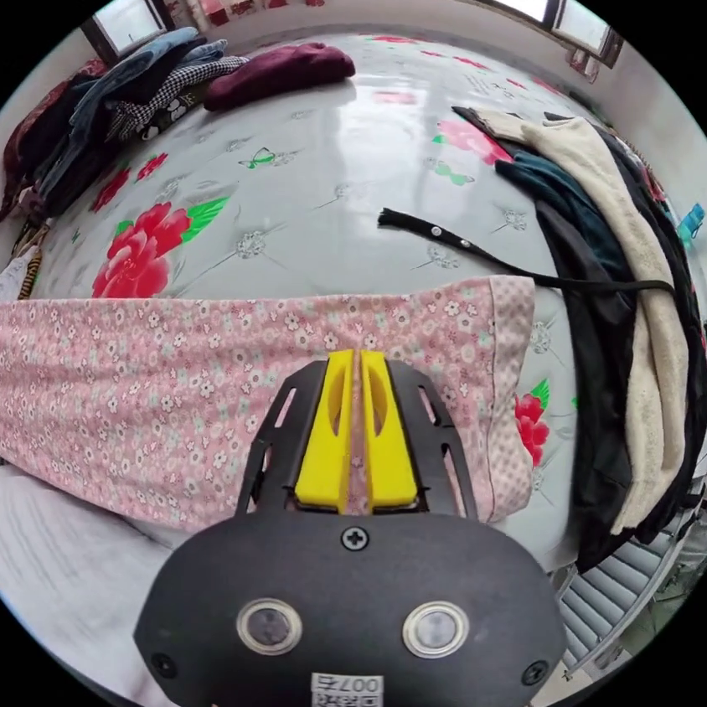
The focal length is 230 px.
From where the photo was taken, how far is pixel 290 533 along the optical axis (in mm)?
44

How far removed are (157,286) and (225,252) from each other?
95mm

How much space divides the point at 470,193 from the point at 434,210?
0.064 m

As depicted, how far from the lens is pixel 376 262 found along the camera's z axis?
20.2 centimetres

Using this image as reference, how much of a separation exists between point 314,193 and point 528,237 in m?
0.247

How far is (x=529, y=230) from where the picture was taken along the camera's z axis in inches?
8.30

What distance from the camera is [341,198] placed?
216 millimetres

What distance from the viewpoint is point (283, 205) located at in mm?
216

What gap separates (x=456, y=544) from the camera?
1.60 inches

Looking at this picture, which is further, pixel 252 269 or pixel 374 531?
pixel 252 269

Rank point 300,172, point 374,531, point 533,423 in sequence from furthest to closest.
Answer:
point 300,172
point 533,423
point 374,531

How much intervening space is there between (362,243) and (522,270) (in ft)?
0.541

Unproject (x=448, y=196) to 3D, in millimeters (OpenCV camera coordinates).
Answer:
(107, -175, 217)

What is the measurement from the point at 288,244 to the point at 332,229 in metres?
0.044

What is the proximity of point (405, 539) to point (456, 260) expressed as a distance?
223 mm

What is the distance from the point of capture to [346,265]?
20.1cm

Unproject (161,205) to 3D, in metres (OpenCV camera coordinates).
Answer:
(-0.281, -0.219, 0.233)

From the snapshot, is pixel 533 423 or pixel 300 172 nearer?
pixel 533 423

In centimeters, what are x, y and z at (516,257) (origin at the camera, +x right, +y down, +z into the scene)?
(17.4, -10.2, 20.4)

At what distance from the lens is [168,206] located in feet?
0.758

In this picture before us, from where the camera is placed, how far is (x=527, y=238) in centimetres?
20.9

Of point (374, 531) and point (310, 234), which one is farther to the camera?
point (310, 234)

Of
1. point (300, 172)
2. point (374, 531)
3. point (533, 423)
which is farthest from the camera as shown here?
point (300, 172)
